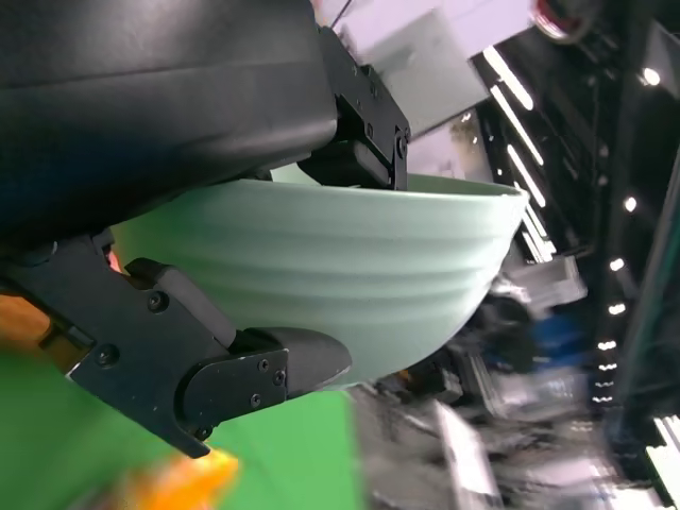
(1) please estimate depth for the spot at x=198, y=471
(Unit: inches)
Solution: Roughly 12.7 inches from the viewpoint.
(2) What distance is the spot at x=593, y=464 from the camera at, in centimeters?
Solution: 483.0 centimeters or so.
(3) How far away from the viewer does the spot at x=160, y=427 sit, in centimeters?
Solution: Its depth is about 7.6 centimeters.
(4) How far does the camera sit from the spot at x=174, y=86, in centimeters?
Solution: Roughly 5.6 centimeters from the viewpoint.
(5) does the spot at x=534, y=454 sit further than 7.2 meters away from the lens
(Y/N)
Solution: N
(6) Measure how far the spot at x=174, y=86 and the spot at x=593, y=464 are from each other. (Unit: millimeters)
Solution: Roughly 6116 millimeters in a straight line.
